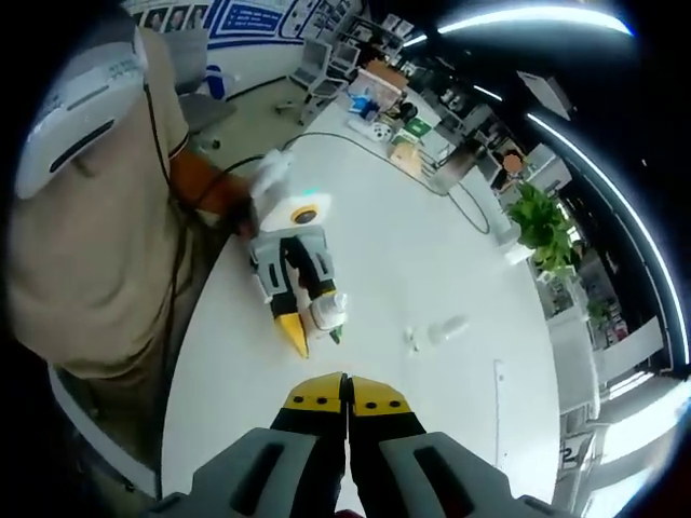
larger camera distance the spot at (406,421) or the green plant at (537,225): green plant at (537,225)
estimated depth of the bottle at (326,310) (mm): 187
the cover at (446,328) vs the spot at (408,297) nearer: cover at (446,328)
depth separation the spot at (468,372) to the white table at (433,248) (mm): 143
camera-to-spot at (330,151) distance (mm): 509
